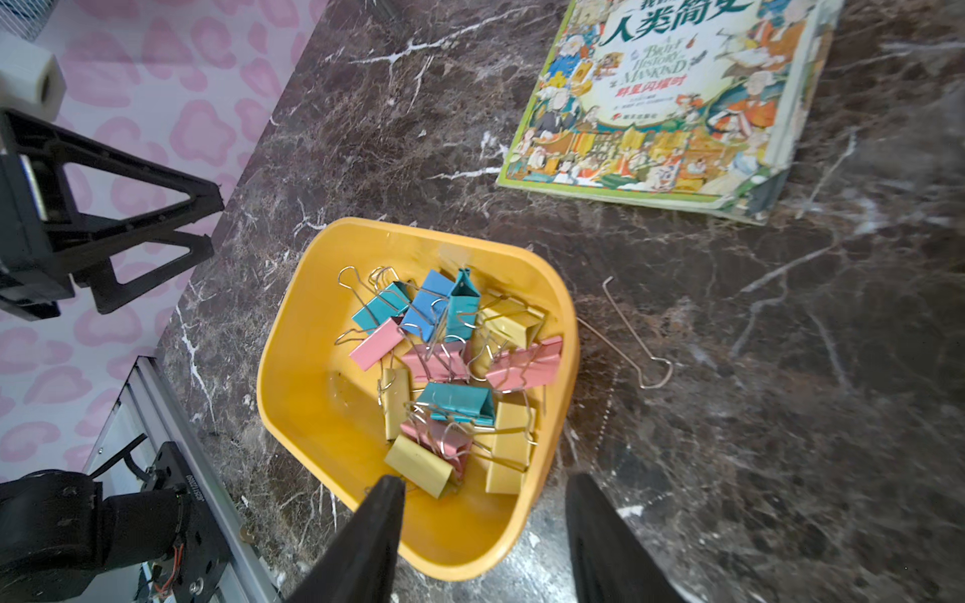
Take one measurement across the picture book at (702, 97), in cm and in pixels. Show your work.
Real size: about 19.0 cm
Edge pixels: (540, 74), (806, 113)
Apparent size = sqrt((806 - 540)^2 + (113 - 74)^2) = 269 px
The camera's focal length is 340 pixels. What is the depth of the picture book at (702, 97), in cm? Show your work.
Distance = focal length * real size / apparent size = 340 * 19.0 / 269 = 24.0 cm
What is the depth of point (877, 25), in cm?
19.2
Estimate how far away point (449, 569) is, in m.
0.161
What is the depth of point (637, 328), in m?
0.211
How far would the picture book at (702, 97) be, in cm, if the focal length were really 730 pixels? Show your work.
Distance = focal length * real size / apparent size = 730 * 19.0 / 269 = 51.6 cm
